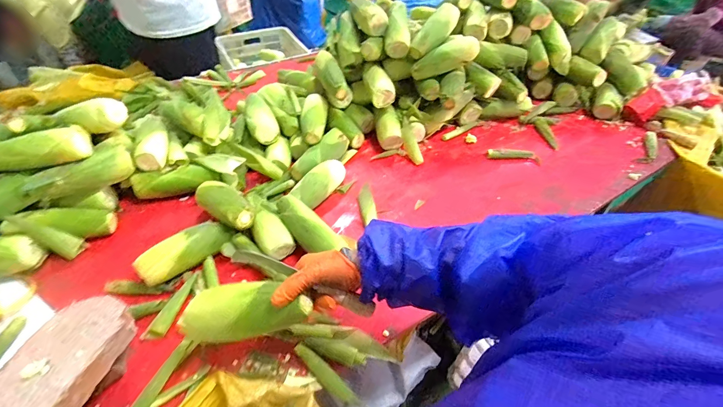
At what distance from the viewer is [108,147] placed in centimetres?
76.7

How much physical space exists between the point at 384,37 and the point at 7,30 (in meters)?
1.90

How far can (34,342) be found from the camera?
0.49 m

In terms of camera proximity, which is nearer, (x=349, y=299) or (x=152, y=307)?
(x=349, y=299)

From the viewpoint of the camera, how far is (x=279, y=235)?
71.3cm

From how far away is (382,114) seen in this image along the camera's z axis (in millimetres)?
1040

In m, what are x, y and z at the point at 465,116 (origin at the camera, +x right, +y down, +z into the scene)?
(0.340, -0.283, 1.119)

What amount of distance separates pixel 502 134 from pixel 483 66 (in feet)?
0.72

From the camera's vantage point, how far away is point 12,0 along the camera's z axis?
1.44 meters

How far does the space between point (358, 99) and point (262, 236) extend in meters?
0.55

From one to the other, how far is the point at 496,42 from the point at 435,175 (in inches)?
20.64

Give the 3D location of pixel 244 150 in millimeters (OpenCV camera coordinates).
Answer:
(-283, -129, 831)

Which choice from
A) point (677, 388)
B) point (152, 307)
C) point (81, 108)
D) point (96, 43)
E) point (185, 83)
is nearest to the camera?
point (677, 388)

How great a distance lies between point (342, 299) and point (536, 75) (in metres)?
1.04

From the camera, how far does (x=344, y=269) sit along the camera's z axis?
0.45 m

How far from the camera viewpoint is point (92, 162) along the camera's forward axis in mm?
734

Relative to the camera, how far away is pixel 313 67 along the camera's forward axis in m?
1.04

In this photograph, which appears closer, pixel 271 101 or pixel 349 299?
pixel 349 299

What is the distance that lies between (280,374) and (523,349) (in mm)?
421

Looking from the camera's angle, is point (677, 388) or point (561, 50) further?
point (561, 50)

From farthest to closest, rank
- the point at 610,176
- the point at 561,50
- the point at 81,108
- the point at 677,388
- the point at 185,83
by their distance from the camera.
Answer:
1. the point at 185,83
2. the point at 561,50
3. the point at 610,176
4. the point at 81,108
5. the point at 677,388

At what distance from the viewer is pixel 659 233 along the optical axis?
0.770 ft

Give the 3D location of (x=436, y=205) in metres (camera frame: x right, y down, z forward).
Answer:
(0.187, 0.004, 0.859)
